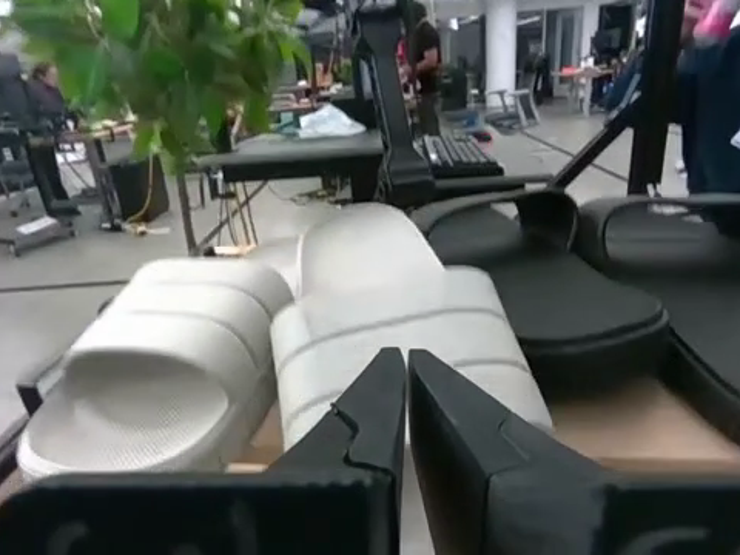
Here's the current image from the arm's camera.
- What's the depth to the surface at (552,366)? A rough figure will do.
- 23cm
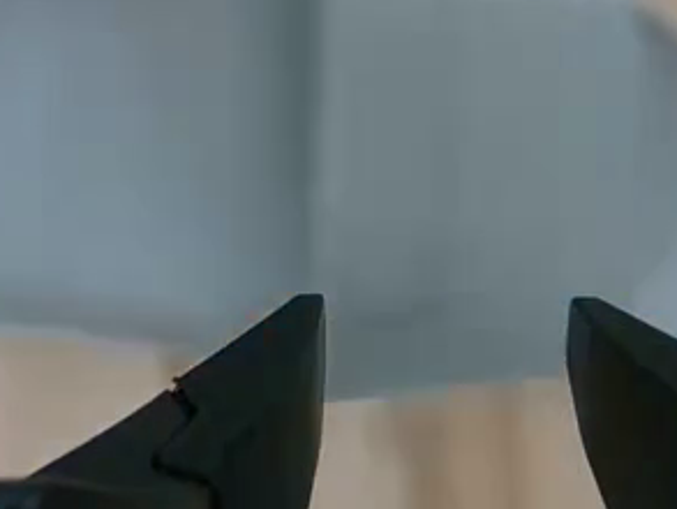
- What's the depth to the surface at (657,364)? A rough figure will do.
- 8cm
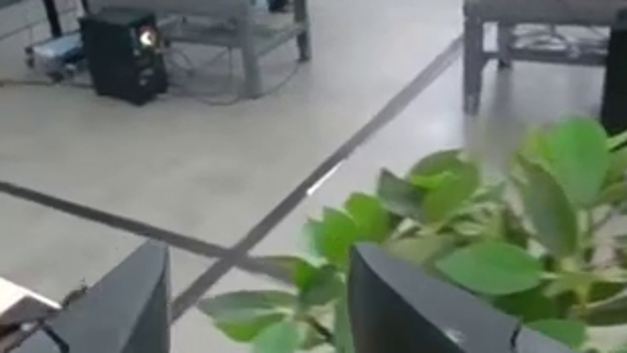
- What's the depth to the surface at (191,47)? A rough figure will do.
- 399cm
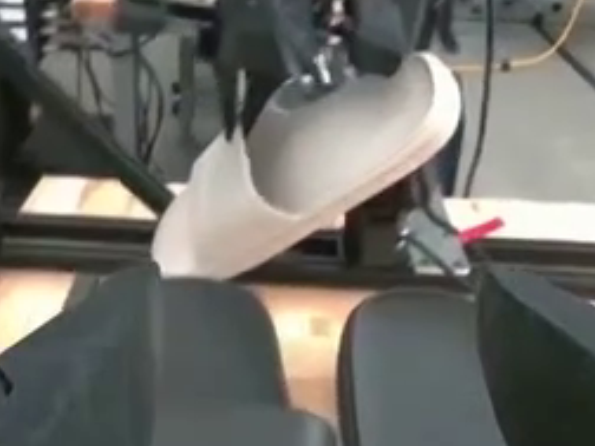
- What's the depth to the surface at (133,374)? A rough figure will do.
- 9cm
